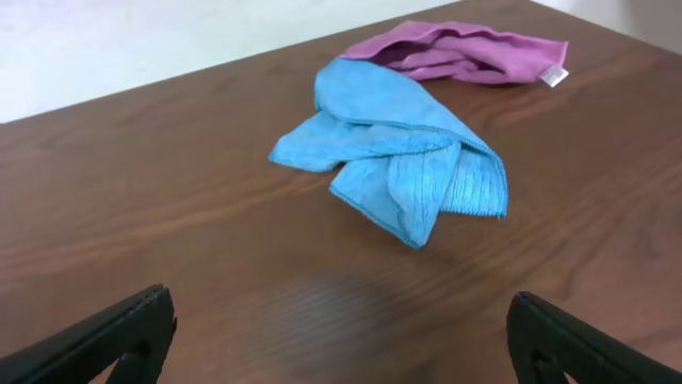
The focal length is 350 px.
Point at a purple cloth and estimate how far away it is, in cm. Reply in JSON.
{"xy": [455, 49], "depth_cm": 41.4}
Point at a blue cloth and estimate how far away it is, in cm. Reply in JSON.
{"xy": [422, 170], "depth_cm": 29.9}
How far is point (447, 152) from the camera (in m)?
0.309
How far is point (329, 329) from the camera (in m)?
0.237
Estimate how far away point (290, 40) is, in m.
0.595
